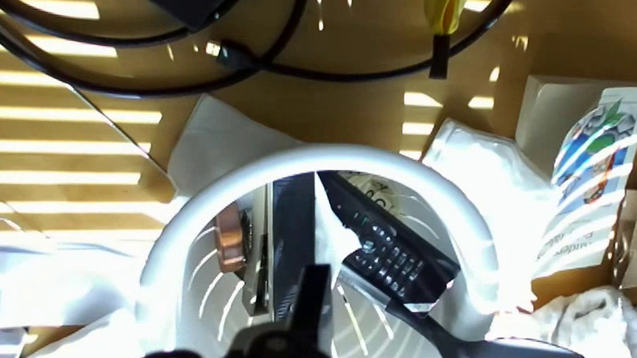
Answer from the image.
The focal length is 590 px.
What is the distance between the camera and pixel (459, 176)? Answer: Estimated at 0.554 m.
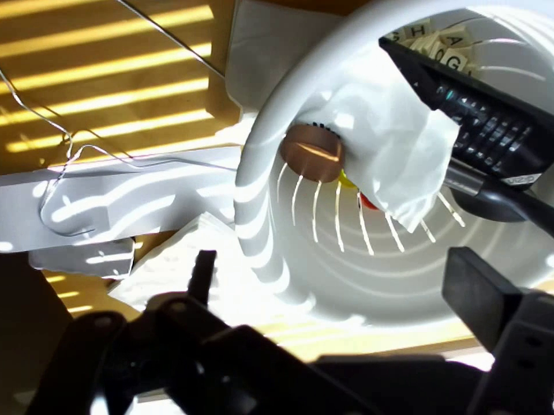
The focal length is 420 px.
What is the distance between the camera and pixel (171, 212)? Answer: Estimated at 0.442 m.
